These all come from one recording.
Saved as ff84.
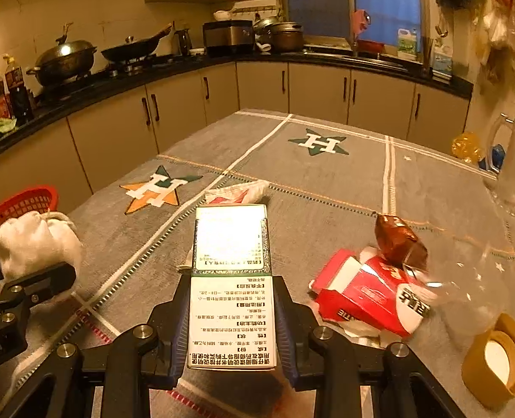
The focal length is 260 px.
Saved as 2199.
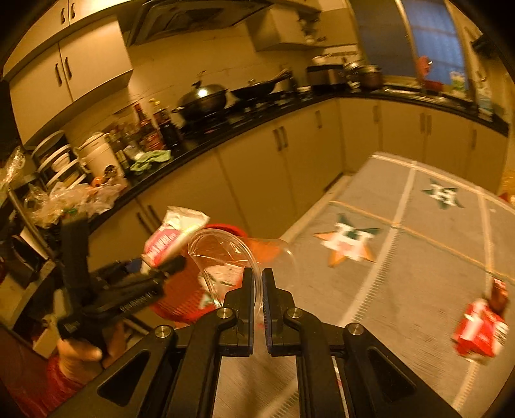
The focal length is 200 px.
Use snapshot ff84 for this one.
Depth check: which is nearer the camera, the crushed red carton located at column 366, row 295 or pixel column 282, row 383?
pixel column 282, row 383
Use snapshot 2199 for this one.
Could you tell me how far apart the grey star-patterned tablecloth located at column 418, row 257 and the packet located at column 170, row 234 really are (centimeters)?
34.7
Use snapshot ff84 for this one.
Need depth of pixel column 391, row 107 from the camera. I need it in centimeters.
122.3
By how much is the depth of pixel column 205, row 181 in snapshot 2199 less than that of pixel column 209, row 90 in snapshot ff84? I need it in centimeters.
53.1
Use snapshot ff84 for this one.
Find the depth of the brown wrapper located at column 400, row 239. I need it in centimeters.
18.8
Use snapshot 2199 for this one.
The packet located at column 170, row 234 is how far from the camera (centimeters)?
23.4
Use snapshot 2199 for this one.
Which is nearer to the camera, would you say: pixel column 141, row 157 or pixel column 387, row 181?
pixel column 387, row 181
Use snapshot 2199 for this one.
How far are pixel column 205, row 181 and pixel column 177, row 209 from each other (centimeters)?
58.7
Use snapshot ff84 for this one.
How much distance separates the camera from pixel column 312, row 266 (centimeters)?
21.9
